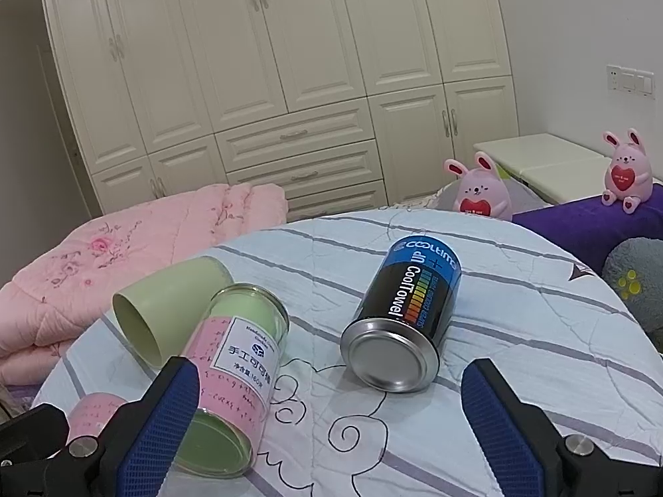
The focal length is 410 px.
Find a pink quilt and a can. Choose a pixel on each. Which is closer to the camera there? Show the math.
Pink quilt: pixel (61, 292), depth ≈ 90.5 cm
Can: pixel (389, 346), depth ≈ 23.7 cm
Compare the depths: 23.7 < 90.5
Answer: can
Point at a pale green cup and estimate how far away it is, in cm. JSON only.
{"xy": [160, 310], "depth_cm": 32.0}
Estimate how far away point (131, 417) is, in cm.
8.2
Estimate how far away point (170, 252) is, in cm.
107.7
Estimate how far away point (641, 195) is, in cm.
64.8
